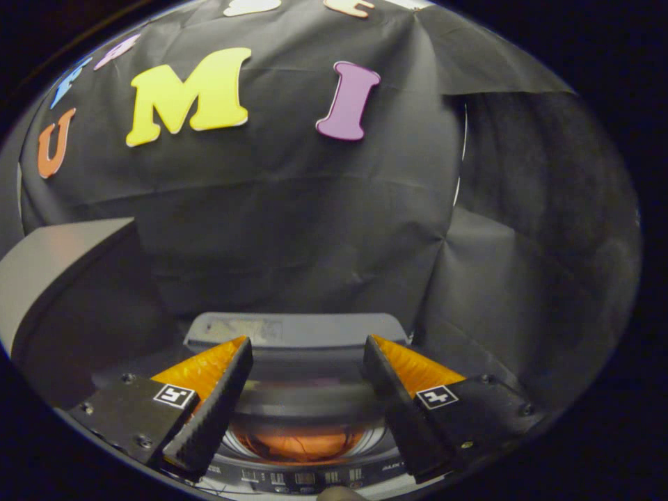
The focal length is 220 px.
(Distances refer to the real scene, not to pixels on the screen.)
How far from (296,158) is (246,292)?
521 millimetres

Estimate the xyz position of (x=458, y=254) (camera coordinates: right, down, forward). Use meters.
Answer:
(0.369, 0.012, 0.591)

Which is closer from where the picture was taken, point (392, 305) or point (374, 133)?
point (374, 133)

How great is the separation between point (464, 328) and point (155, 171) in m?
1.021

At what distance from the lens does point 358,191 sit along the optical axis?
636 millimetres

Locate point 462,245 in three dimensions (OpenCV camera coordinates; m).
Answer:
(0.378, -0.018, 0.579)

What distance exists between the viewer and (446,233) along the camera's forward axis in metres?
0.622

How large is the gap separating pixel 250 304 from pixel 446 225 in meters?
0.719

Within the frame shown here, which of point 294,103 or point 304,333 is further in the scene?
point 294,103

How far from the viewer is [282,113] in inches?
17.96

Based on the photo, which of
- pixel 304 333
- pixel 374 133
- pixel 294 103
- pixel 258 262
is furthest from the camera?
pixel 258 262

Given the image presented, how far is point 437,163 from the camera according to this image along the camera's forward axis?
553 millimetres

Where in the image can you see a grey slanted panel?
(49, 268)

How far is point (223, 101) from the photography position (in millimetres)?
377

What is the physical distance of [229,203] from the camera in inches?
21.65

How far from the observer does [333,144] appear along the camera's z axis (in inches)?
21.63

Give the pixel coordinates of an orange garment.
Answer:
(300, 444)

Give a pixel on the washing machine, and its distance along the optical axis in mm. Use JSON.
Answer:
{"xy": [300, 330], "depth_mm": 296}

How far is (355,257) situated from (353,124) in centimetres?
46.8

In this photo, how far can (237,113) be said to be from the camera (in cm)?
41.3
